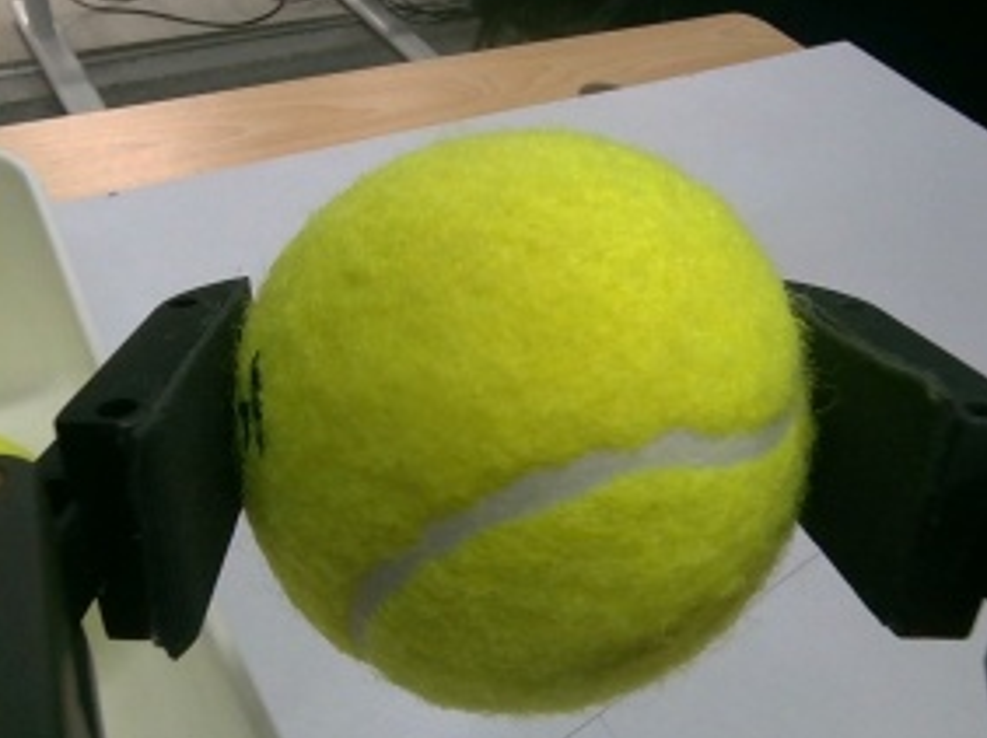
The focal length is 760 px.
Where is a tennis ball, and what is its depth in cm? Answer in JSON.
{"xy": [523, 389], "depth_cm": 5.8}
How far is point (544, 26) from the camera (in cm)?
200.2
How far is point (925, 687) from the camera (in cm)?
26.3
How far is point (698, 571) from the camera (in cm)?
6.4
